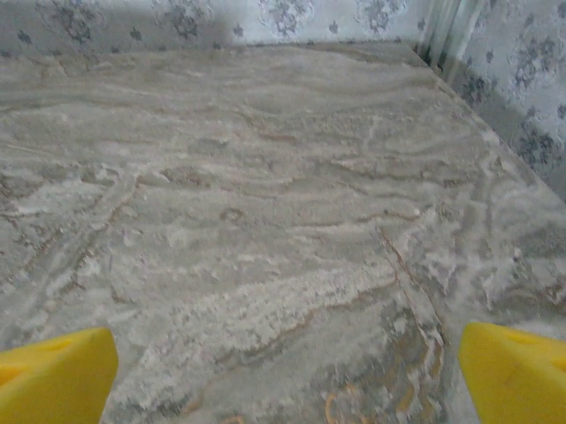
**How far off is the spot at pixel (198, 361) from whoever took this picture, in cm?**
16.3 cm

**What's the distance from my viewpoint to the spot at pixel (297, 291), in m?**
0.190 m

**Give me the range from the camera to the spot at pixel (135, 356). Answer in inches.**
6.4 in

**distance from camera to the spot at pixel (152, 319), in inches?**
7.0 in

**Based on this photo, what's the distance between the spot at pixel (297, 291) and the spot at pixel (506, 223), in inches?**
5.9 in

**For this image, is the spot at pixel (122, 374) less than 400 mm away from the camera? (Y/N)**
Y

